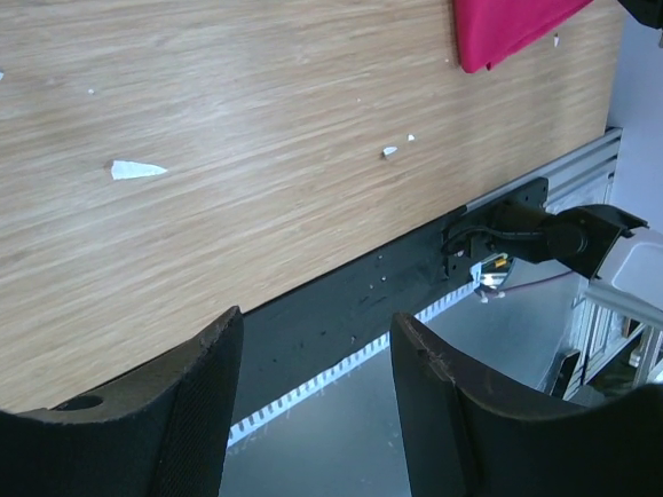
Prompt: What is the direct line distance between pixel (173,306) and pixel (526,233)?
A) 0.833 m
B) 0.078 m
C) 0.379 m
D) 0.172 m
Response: C) 0.379 m

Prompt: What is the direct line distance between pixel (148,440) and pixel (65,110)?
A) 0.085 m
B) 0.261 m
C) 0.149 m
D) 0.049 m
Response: B) 0.261 m

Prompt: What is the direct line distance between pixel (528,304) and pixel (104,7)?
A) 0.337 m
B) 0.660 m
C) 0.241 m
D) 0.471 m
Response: B) 0.660 m

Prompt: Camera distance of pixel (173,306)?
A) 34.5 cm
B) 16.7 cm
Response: A) 34.5 cm

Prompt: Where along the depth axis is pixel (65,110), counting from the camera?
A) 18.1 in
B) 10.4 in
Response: B) 10.4 in

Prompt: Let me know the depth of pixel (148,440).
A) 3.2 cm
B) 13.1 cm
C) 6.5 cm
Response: C) 6.5 cm

